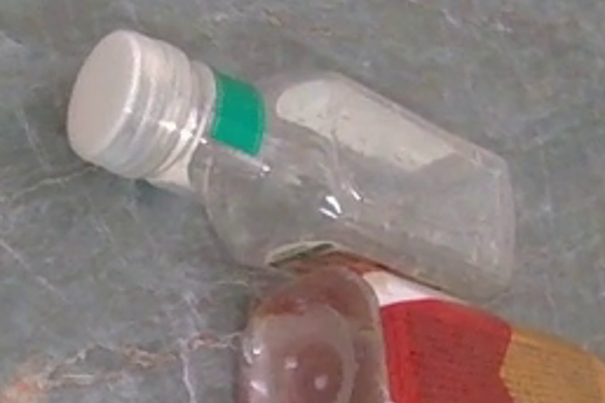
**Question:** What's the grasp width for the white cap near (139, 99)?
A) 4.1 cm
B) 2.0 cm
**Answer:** A)

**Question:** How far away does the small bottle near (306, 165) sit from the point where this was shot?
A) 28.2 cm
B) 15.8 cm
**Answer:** A)

